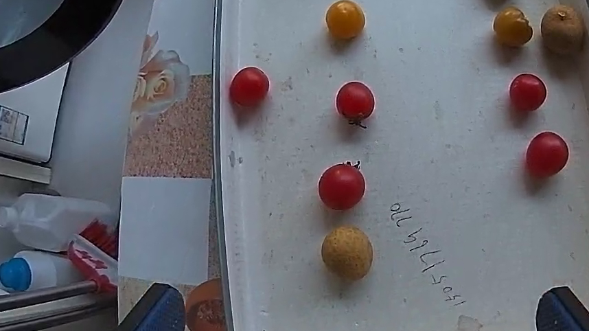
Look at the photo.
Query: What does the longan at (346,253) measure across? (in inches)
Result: 1.1 inches
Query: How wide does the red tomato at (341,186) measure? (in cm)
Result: 2.3 centimeters
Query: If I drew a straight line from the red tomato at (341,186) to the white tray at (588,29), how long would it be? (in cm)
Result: 16.3 centimeters
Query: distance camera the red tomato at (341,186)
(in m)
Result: 0.204 meters
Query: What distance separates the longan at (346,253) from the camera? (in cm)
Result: 19.4 centimeters
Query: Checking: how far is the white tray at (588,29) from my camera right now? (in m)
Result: 0.206 meters
